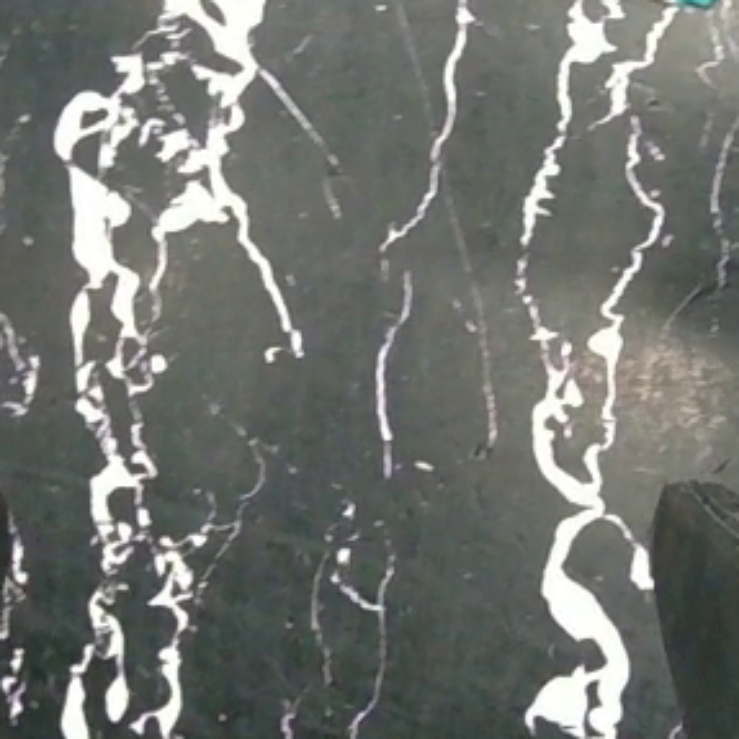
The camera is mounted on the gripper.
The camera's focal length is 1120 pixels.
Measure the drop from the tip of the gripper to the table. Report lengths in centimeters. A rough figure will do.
13 centimeters

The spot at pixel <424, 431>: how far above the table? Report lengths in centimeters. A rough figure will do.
0 centimeters

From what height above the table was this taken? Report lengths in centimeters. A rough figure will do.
26 centimeters

